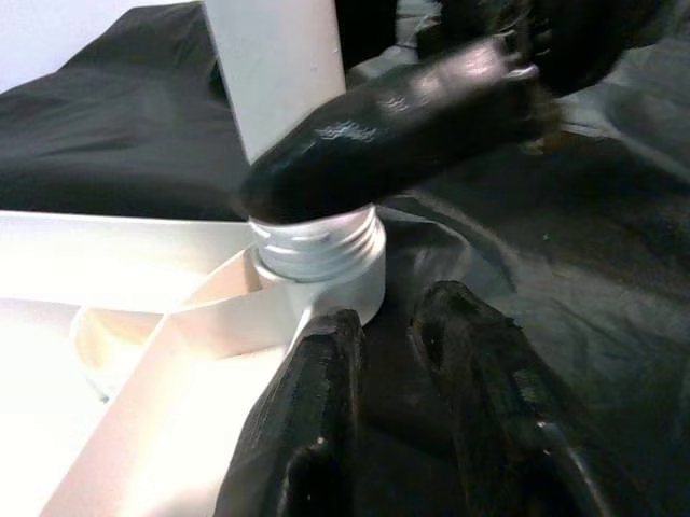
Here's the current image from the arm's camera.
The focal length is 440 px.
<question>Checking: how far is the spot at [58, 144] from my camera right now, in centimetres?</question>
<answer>32.6 cm</answer>
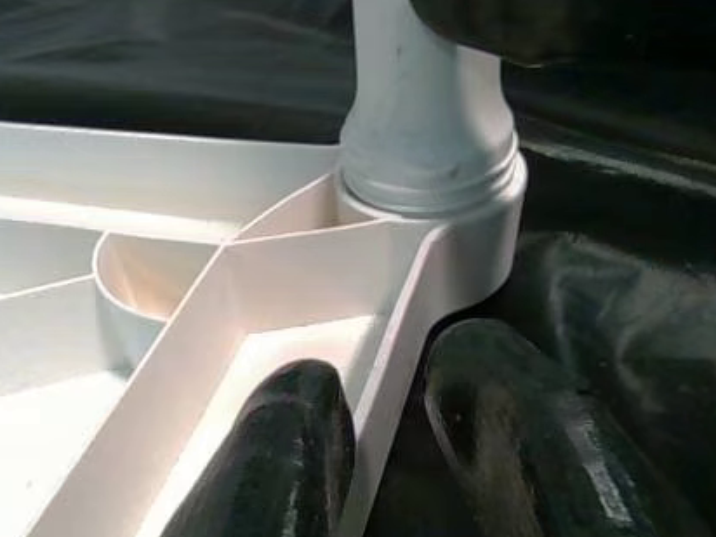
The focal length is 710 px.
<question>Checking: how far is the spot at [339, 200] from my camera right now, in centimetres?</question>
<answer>19.8 cm</answer>
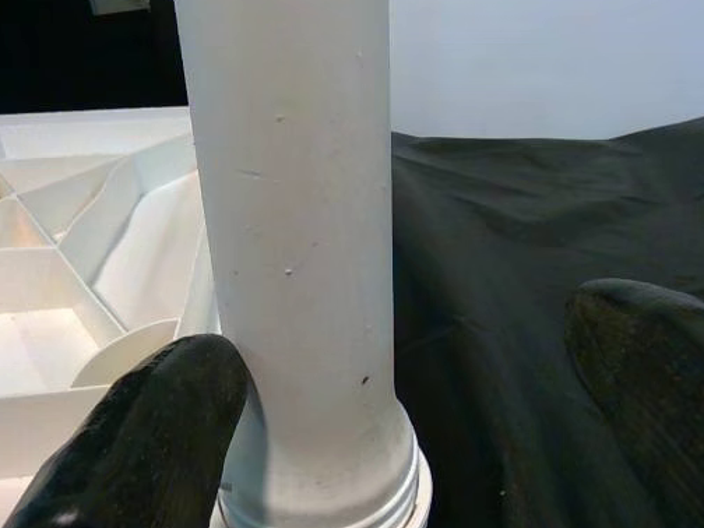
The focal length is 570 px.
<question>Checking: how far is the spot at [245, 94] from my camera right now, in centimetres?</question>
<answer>8.6 cm</answer>
